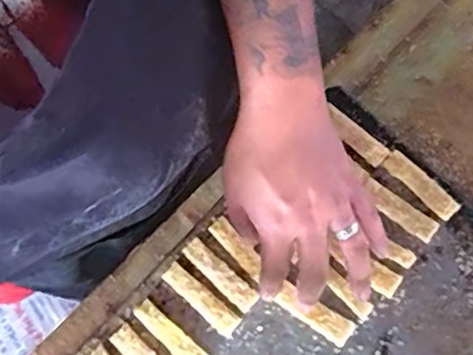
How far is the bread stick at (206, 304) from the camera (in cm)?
48.5
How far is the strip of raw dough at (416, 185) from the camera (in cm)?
50.9
